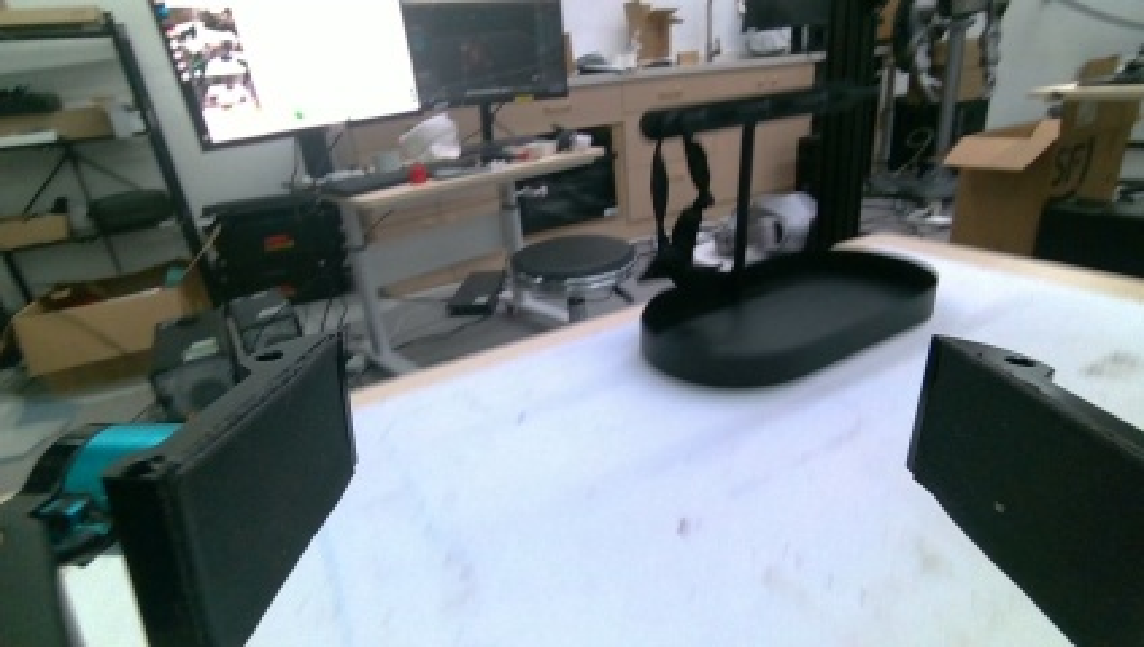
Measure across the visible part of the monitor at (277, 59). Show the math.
True size ≈ 57.7 cm
Edges: (176, 76), (403, 40)
Size in pixels = sqrt((403 - 176)^2 + (76 - 40)^2) = 230 px
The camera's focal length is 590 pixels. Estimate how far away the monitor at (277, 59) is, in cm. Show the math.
Distance from the camera = focal length * true size / size in pixels = 590 * 57.7 / 230 = 148.0 cm
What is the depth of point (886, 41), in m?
3.43
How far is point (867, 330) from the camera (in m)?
0.46
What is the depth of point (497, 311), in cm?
239.9
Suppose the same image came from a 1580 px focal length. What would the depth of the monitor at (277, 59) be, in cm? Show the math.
Distance from the camera = focal length * true size / size in pixels = 1580 * 57.7 / 230 = 396.4 cm
